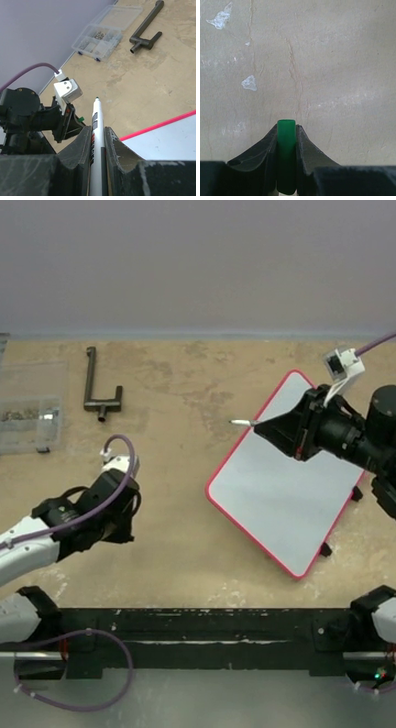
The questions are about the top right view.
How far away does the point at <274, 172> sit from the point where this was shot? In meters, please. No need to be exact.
Its depth is about 0.10 m.
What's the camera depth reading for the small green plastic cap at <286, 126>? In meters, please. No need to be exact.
Roughly 0.10 m from the viewpoint.
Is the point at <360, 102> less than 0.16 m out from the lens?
no
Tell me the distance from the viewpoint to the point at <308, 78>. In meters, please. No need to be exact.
Its depth is about 0.20 m.
